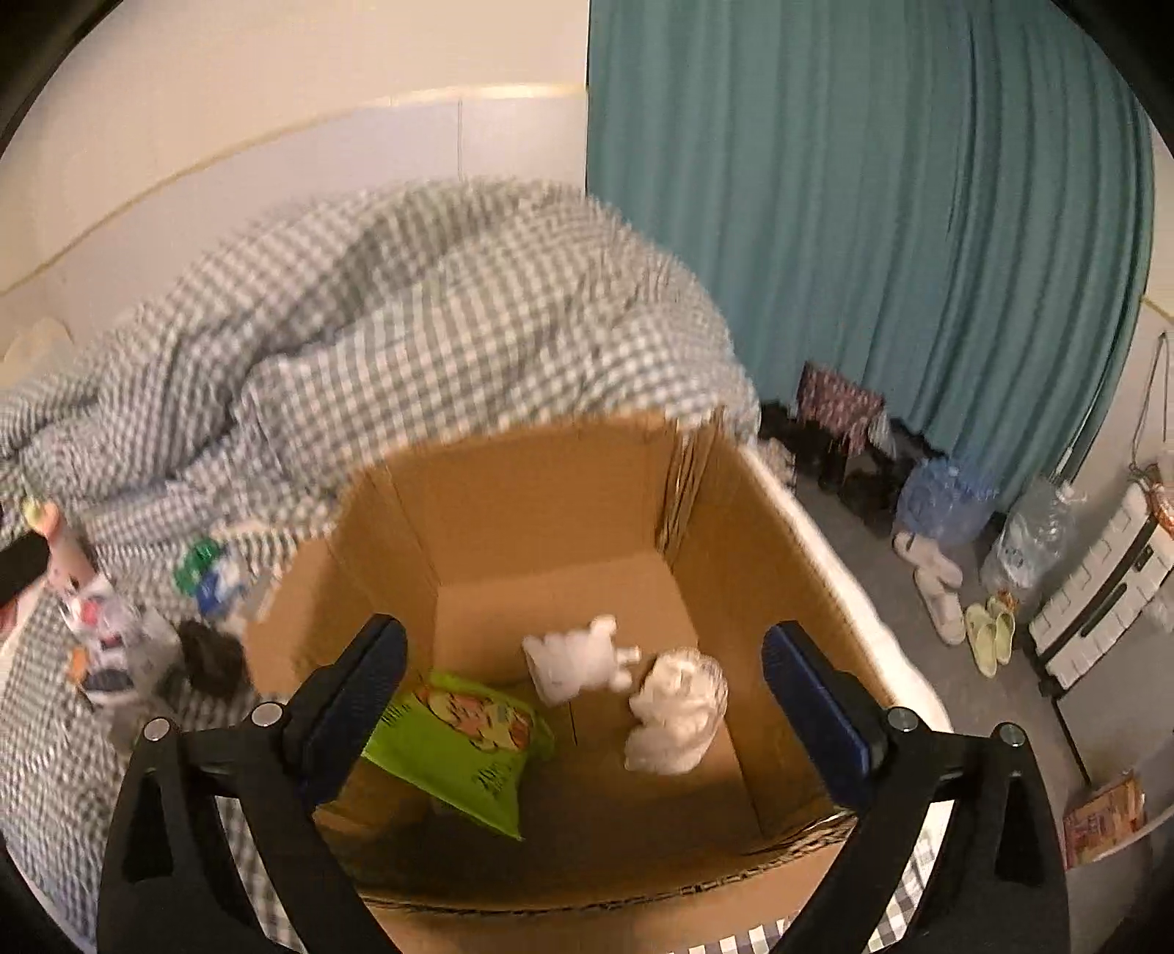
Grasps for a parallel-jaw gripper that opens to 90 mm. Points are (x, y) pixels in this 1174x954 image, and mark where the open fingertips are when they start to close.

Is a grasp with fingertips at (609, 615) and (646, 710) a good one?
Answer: No

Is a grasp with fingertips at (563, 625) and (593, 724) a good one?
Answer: Yes

